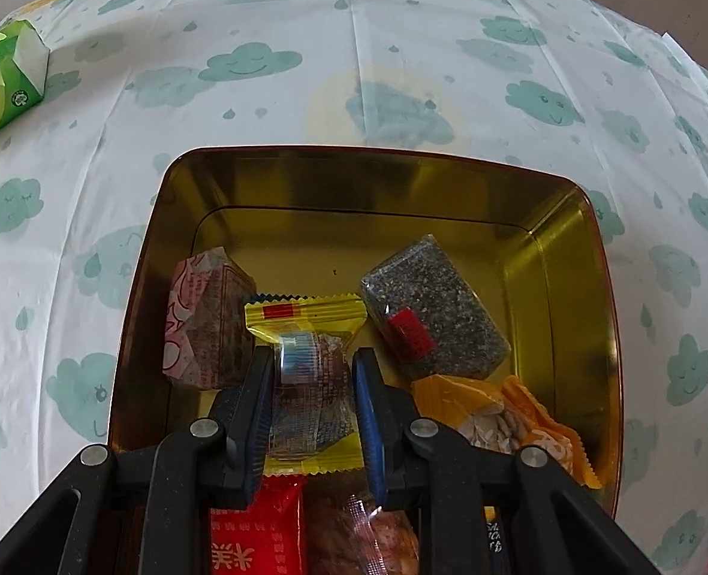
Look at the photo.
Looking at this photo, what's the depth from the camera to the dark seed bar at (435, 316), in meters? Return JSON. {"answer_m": 0.135}
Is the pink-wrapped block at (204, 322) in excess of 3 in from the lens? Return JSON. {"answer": true}
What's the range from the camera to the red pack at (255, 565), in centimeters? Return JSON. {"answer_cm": 9.6}
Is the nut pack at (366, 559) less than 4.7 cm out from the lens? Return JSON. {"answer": false}
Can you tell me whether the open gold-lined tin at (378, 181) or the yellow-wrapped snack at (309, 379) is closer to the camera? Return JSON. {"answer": "yellow-wrapped snack"}
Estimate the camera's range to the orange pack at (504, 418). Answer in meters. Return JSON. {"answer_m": 0.109}
